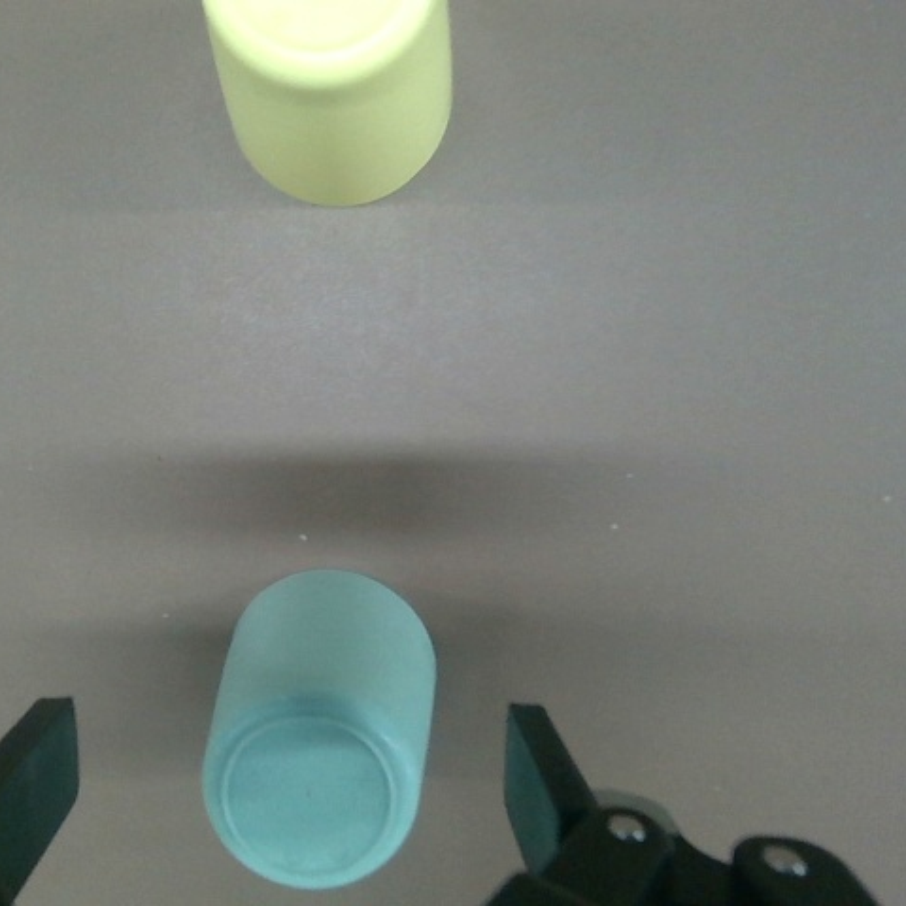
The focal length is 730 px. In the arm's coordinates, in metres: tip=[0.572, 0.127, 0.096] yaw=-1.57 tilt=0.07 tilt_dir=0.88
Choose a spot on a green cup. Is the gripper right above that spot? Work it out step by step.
Green cup: at (318, 727)
Spot straight below the gripper: (307, 685)
Error right in the image ≈ 0.003 m
Error up in the image ≈ -0.009 m
Image right, in the arm's axes = (cos(yaw), sin(yaw)) = (cos(-1.57), sin(-1.57)) = (0.001, -1.000)
Image up, in the arm's axes = (-sin(yaw), cos(yaw)) = (1.000, 0.001)
Move = error right · image right + error up · image up = 0.003 · (0.001, -1.000) + (-0.009) · (1.000, 0.001) = (-0.009, -0.003) m
Target = tip + move = (0.572, 0.127) + (-0.009, -0.003) = (0.563, 0.124) m
Length of the move = √((-0.009)² + (-0.003)²) = 0.009 m
Lined up (within 0.02 m)? 0.009 < 0.02, so yes
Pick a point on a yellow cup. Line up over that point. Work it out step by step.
Yellow cup: at (329, 95)
Spot straight below the gripper: (307, 685)
Error right in the image ≈ 0.008 m
Error up in the image ≈ 0.144 m
Image right, in the arm's axes = (cos(yaw), sin(yaw)) = (cos(-1.57), sin(-1.57)) = (0.001, -1.000)
Image up, in the arm's axes = (-sin(yaw), cos(yaw)) = (1.000, 0.001)
Move = error right · image right + error up · image up = 0.008 · (0.001, -1.000) + 0.144 · (1.000, 0.001) = (0.144, -0.008) m
Target = tip + move = (0.572, 0.127) + (0.144, -0.008) = (0.716, 0.119) m
Length of the move = √(0.144² + (-0.008)²) = 0.144 m
Lined up to begin with (within 0.02 m)? 0.144 ≥ 0.02, so no
